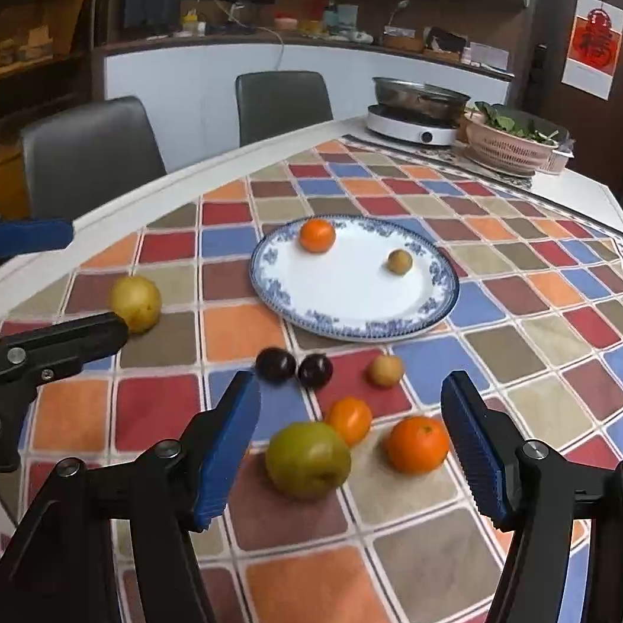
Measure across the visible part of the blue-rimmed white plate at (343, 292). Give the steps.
True size ≈ 21.3 cm
Opposite edges: (250, 265), (458, 291)
Size in pixels = √((458 − 250)² + (291 − 265)²) = 210 px
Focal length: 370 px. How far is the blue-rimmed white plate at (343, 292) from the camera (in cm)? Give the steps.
Depth = focal length × true size / size in pixels = 370 × 21.3 / 210 = 37.5 cm
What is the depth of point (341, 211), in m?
0.508
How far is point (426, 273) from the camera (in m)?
0.396
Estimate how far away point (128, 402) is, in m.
0.224
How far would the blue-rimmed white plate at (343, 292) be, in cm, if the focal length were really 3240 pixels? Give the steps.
Depth = focal length × true size / size in pixels = 3240 × 21.3 / 210 = 328.6 cm
